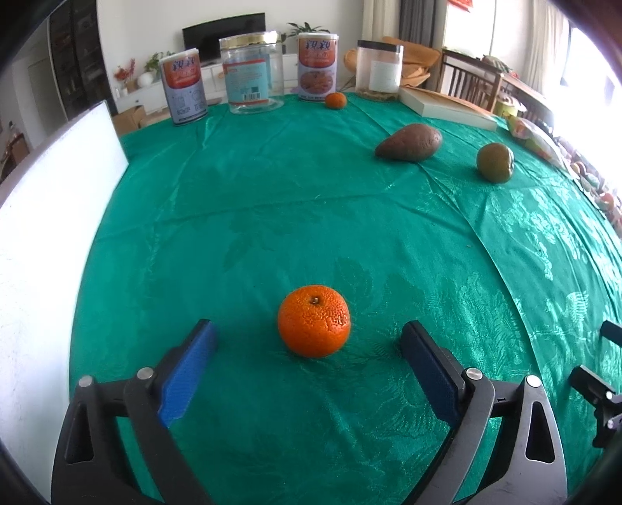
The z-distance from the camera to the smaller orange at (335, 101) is 29 cm.
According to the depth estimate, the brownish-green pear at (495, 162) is 18 cm from the camera.
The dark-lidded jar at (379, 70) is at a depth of 30 cm.
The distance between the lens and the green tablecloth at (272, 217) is 16 cm.
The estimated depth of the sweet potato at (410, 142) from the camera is 19 cm.
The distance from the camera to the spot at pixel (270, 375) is 10 cm.
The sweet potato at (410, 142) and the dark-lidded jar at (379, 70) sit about 24 cm from each other.
